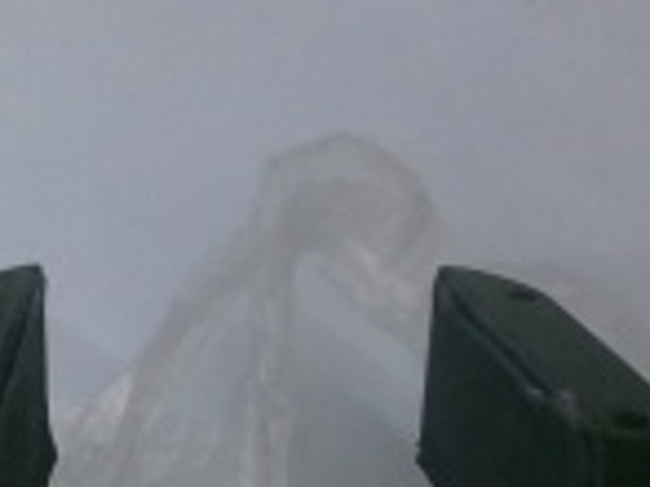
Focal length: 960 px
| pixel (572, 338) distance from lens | 9.1 cm |
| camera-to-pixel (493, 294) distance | 10.0 cm |
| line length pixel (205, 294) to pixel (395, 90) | 5.6 cm |
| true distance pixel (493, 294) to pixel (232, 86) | 11.0 cm |
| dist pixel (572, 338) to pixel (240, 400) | 8.4 cm |
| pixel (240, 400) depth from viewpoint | 16.4 cm |
